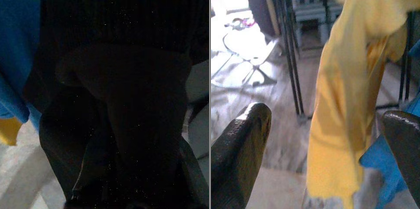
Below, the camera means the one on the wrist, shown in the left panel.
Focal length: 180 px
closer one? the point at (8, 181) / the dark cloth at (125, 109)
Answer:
the dark cloth at (125, 109)
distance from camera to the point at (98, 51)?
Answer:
approx. 61 millimetres
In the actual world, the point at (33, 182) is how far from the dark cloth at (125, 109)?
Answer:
approx. 697 millimetres
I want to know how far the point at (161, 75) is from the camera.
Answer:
approx. 55 millimetres
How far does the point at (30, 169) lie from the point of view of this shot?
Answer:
approx. 660 millimetres
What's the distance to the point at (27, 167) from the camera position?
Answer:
approx. 662 millimetres
